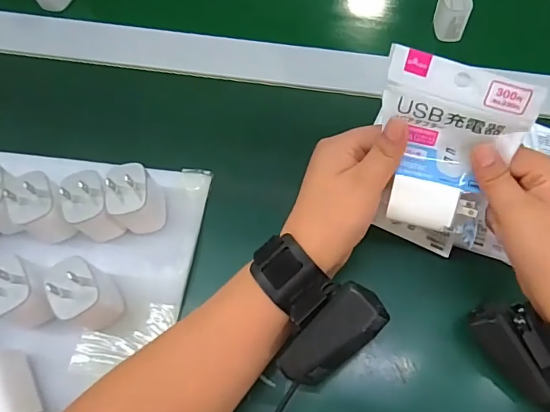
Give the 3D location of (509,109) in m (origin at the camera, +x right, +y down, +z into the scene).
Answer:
(0.144, -0.059, 0.253)

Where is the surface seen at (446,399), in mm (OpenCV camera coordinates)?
(124, 137, 327)

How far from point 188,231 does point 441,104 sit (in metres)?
0.228

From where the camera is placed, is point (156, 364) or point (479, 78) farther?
point (156, 364)

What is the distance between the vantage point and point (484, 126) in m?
0.268

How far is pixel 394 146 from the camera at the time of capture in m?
0.290

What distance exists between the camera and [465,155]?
29.4cm

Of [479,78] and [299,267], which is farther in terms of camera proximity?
[299,267]

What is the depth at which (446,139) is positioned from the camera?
0.294 metres

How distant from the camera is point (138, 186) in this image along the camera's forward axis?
1.169 feet

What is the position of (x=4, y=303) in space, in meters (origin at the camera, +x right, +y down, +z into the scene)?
(-0.174, 0.061, 0.340)

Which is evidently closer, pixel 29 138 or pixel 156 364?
pixel 156 364

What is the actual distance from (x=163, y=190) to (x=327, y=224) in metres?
0.164

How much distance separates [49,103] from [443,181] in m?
0.417

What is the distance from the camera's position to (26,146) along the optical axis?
472 mm

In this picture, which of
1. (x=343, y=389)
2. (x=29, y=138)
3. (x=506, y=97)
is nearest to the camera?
(x=506, y=97)

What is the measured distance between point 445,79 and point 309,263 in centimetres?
14.5

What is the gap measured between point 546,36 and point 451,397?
535mm

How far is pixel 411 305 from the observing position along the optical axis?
37.2 cm

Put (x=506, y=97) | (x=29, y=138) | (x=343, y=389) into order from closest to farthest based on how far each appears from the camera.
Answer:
(x=506, y=97)
(x=343, y=389)
(x=29, y=138)

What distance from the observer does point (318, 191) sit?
1.026ft

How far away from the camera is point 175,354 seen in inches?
11.94

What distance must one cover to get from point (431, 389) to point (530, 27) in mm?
544
